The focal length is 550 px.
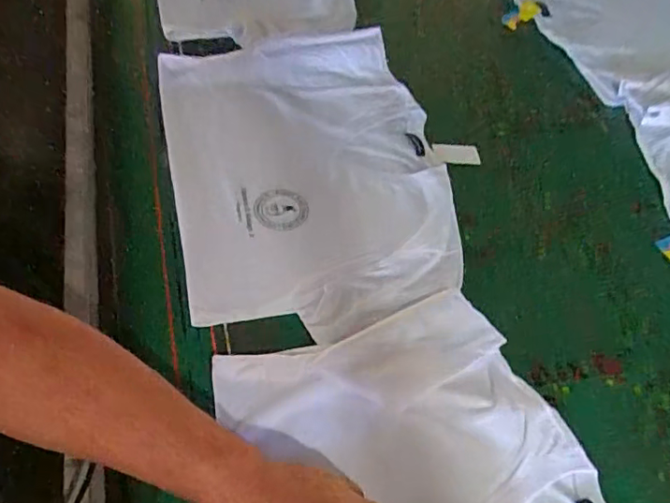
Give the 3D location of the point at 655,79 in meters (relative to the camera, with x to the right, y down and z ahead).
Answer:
(0.523, -0.274, 0.991)

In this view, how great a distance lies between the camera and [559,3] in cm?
113.3

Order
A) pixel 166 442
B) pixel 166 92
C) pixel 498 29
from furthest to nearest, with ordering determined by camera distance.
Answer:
pixel 498 29
pixel 166 92
pixel 166 442

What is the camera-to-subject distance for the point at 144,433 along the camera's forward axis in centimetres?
38.0

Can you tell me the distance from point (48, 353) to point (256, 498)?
7.35 inches

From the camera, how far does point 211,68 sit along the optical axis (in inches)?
36.07

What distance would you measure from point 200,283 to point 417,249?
0.28 metres

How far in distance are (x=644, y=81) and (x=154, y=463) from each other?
97.9cm

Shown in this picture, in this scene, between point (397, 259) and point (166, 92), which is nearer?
point (397, 259)

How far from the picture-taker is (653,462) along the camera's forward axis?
0.59 m

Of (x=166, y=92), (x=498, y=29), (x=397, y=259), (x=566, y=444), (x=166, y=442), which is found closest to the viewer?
(x=166, y=442)

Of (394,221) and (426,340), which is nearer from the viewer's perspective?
(426,340)

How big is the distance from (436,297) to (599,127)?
47.0 centimetres

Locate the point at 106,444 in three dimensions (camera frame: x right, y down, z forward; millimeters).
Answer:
(-167, 141, 374)

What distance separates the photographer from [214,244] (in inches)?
27.93

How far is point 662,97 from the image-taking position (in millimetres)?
968

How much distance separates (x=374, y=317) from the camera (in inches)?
26.05

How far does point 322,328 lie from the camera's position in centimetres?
64.8

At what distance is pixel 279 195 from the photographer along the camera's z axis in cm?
77.1

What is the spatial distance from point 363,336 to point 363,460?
0.14m

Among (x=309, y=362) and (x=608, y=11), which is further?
(x=608, y=11)

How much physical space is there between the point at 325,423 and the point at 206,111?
55.2 cm

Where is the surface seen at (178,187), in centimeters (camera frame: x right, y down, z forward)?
(-22.0, -8.5, 76.4)
